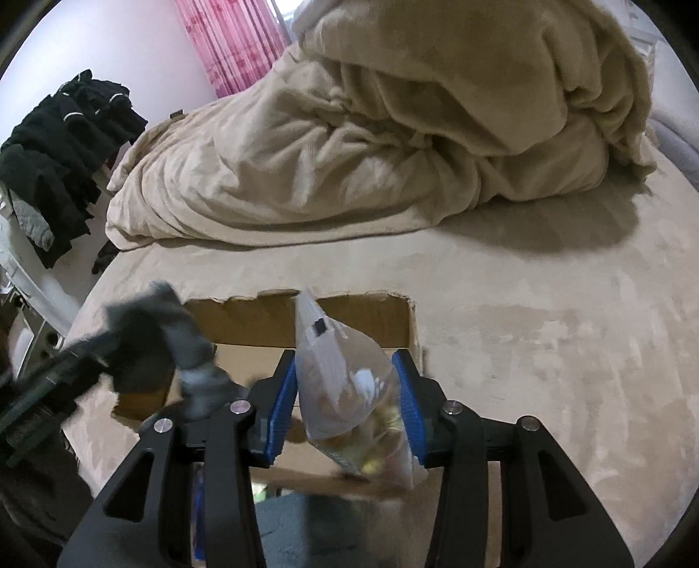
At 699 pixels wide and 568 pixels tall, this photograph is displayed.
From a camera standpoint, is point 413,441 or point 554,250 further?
point 554,250

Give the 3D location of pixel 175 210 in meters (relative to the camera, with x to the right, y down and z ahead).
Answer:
(-0.300, -0.135, 0.395)

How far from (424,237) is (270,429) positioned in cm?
27.1

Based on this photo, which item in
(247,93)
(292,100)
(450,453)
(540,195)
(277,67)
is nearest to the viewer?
(450,453)

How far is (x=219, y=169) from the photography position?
0.33 metres

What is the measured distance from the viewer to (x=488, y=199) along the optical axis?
288 millimetres

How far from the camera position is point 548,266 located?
0.22m

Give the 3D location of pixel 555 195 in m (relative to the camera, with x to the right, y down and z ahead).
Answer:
(0.301, -0.131, 0.285)

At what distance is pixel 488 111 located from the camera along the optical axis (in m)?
0.18

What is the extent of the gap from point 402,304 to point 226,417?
13.1 cm

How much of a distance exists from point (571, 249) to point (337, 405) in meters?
0.30

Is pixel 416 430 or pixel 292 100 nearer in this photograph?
pixel 416 430

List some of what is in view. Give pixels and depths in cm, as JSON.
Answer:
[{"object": "beige bed", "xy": [545, 349], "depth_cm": 17.4}]

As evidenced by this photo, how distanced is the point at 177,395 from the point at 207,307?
0.11 metres

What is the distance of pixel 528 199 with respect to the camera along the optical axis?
0.28 meters

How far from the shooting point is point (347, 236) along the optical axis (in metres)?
0.33

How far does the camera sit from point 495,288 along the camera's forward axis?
22.7 cm

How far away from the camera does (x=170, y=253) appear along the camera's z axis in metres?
0.46
